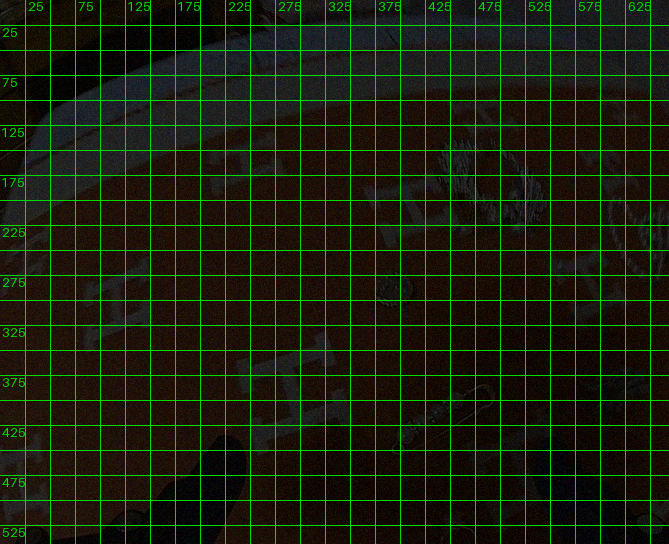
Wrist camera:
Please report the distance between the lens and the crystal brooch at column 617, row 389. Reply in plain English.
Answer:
0.149 meters.
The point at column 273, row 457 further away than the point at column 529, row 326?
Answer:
No
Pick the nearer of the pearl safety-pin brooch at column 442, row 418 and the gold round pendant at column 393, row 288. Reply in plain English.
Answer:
The nearer one is the pearl safety-pin brooch.
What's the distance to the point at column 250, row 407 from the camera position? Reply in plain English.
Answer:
Close to 0.166 meters.
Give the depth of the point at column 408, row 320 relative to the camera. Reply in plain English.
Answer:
I'd say 0.184 meters.
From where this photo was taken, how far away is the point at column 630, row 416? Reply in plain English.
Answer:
0.151 meters from the camera.
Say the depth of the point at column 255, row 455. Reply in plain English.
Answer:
0.155 meters or so.
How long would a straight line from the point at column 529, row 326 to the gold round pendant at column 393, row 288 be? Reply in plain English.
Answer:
It's about 0.073 meters.
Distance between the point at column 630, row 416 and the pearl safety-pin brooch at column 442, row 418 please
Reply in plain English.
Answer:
Close to 0.108 meters.
